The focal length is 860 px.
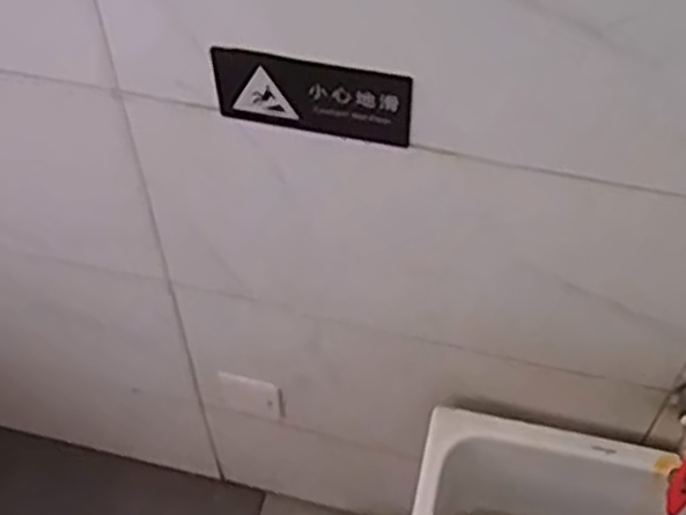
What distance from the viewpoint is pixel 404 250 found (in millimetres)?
864

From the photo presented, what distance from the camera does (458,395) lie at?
1033 mm

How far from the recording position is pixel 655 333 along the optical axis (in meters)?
0.858

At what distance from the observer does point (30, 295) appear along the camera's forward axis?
46.43 inches

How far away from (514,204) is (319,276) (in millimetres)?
246

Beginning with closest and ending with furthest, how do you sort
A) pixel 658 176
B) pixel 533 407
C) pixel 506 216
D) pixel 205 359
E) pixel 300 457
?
pixel 658 176 → pixel 506 216 → pixel 533 407 → pixel 205 359 → pixel 300 457

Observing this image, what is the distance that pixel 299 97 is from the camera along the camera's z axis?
29.63 inches

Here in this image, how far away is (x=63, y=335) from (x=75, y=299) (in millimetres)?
92

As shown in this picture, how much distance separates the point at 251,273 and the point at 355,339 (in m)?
0.143

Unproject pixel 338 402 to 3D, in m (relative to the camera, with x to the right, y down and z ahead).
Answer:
(-0.006, 0.189, 1.127)

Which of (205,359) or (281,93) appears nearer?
(281,93)

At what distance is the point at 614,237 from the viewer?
791 millimetres

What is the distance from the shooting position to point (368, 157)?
79.5 centimetres

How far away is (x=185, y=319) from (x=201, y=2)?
49.3 cm

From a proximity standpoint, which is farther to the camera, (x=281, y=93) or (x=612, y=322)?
(x=612, y=322)

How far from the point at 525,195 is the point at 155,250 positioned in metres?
0.458

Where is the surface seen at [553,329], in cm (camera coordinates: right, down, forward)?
(21.8, 7.4, 89.4)

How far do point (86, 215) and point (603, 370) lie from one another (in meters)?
0.624

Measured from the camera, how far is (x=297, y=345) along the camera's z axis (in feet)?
3.427

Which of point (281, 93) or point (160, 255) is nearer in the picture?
point (281, 93)

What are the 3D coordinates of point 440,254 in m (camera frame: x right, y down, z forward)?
(0.095, -0.003, 0.848)

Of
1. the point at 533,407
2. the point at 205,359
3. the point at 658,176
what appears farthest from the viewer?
the point at 205,359

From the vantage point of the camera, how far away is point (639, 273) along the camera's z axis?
809mm
